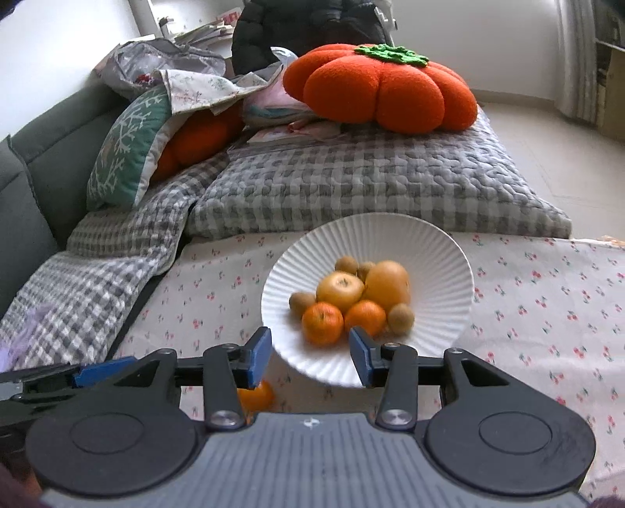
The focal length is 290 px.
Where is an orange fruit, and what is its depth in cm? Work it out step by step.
Location: (322, 320)
Opposite edges: (320, 302), (325, 345)
Span in the image = √((325 - 320)² + (345 - 302)²) = 43 px
Real span ≈ 3.8 cm
Distance from the camera = focal length × real span / span in the image = 290 × 3.8 / 43 = 25.6 cm
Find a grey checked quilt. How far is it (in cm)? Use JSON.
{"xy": [461, 182], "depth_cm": 33.1}
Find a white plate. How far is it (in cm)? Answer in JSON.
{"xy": [437, 265], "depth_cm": 28.1}
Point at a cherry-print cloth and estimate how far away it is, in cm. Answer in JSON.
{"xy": [547, 316], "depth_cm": 23.2}
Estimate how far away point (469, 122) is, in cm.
40.0
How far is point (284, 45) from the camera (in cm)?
89.3
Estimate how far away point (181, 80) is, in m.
0.51
